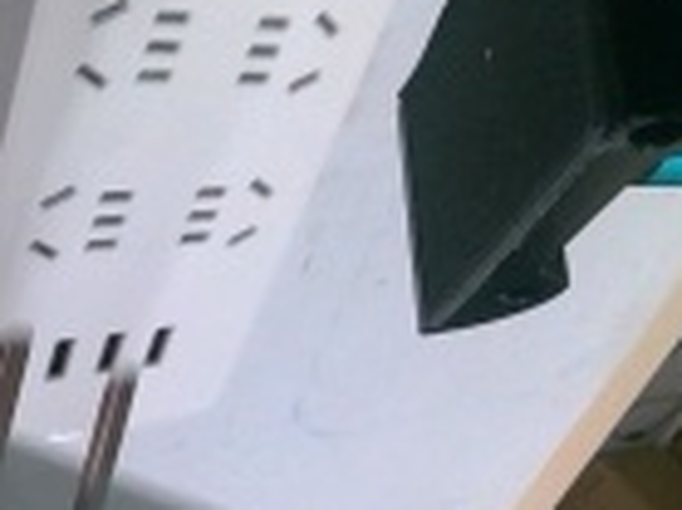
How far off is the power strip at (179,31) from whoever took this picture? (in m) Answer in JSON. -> {"result_m": 0.210}
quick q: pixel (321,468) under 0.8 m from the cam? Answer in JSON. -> {"result": true}
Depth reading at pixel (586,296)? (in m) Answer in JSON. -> {"result_m": 0.469}
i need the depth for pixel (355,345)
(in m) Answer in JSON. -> {"result_m": 0.391}
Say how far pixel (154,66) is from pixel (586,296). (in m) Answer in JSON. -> {"result_m": 0.296}
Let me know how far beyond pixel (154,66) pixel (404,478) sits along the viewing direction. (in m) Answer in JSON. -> {"result_m": 0.286}
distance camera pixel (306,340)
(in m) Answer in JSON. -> {"result_m": 0.371}
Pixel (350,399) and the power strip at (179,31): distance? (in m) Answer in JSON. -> {"result_m": 0.234}
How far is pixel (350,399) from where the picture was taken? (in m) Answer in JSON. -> {"result_m": 0.418}
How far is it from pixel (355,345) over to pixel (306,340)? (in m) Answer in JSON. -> {"result_m": 0.026}
